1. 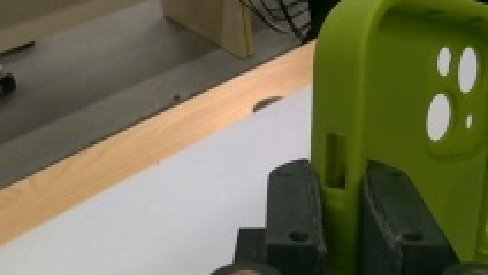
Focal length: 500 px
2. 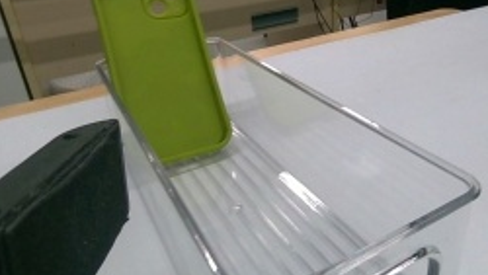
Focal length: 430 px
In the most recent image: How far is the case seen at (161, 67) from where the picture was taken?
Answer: It's roughly 1.1 feet from the lens.
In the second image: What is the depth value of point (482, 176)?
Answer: Its depth is about 0.9 feet.
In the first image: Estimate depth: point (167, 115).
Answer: That's 1.8 feet.
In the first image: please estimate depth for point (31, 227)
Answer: The camera is 1.4 feet from point (31, 227).
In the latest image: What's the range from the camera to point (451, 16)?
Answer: I'd estimate 2.0 feet.
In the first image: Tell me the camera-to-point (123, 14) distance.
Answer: It's about 7.3 feet away.
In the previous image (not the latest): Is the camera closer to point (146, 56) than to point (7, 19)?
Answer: Nope.
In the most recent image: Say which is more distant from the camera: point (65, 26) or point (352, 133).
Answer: Point (65, 26) sits farther back.
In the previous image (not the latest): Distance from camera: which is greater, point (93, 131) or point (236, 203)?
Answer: It would be point (93, 131).
